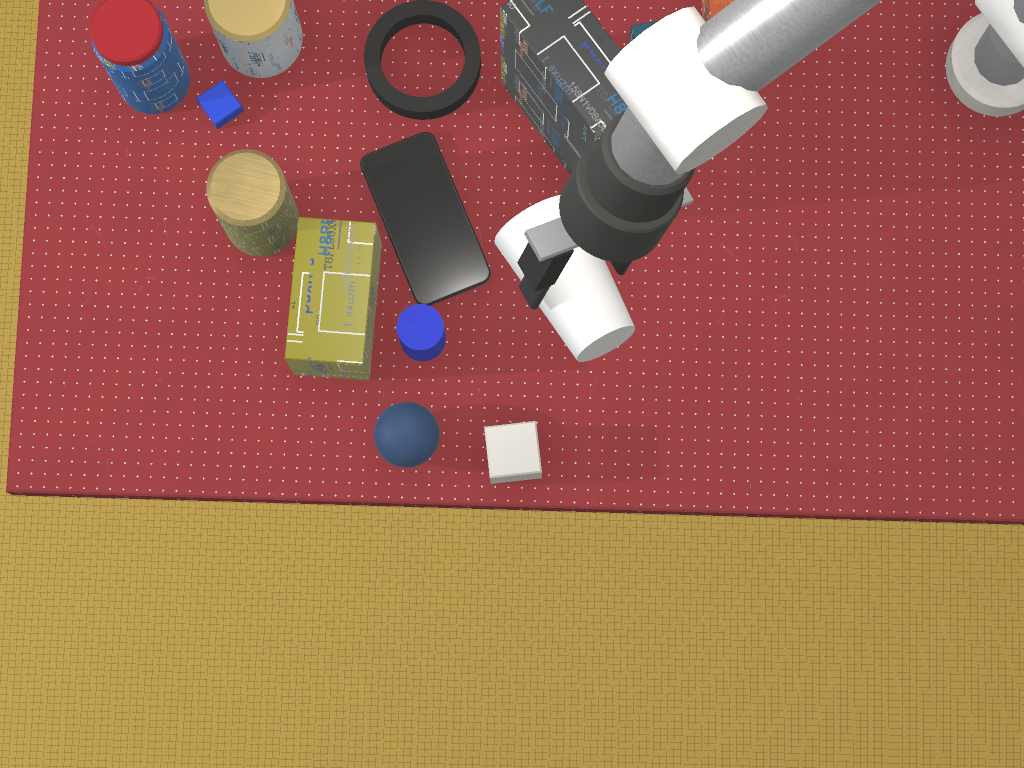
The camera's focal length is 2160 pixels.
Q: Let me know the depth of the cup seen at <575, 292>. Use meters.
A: 1.50
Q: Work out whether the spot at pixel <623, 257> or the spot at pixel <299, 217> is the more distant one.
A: spot at pixel <299, 217>
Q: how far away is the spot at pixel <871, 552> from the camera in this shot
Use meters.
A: 2.58
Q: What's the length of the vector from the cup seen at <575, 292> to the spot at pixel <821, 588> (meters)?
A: 1.16
